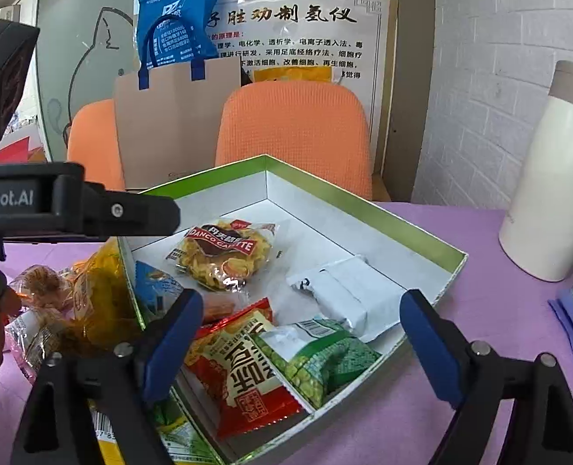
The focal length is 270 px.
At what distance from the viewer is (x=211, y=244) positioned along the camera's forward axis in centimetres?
25.3

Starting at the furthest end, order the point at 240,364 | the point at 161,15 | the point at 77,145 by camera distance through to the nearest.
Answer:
1. the point at 77,145
2. the point at 161,15
3. the point at 240,364

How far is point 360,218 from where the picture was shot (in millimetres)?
257

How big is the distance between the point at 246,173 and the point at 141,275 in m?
0.203

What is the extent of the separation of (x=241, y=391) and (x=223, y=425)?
0.024 metres

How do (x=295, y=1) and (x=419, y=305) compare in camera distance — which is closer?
(x=419, y=305)

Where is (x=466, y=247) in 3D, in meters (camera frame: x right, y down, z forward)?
(0.222, 0.022, 0.286)

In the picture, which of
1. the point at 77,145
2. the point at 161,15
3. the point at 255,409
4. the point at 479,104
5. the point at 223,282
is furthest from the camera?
the point at 77,145

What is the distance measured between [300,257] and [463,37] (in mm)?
718

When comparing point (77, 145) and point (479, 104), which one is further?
point (77, 145)

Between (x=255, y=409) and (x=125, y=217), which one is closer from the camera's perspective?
(x=125, y=217)

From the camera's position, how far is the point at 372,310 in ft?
0.604

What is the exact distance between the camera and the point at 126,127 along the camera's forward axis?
0.697 m

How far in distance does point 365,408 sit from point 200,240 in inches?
8.08

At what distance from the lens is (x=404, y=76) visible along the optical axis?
0.747 m

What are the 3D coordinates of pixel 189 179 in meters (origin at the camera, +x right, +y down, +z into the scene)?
(-0.114, -0.061, 0.303)

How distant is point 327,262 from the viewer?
281 mm

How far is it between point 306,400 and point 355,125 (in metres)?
0.587

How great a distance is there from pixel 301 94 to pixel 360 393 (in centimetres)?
60.1

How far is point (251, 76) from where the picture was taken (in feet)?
2.704

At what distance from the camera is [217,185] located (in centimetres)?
33.1

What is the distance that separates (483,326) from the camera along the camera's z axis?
192 mm

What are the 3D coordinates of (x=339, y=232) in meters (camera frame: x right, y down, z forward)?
(0.056, 0.000, 0.290)
